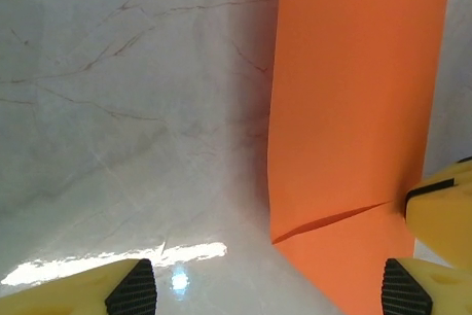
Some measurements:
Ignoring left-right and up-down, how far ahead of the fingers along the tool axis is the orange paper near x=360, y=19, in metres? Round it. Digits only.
0.09

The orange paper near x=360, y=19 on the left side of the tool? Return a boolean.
false

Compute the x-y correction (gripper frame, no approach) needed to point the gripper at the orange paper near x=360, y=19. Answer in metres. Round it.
0.04 to the right, 0.04 up

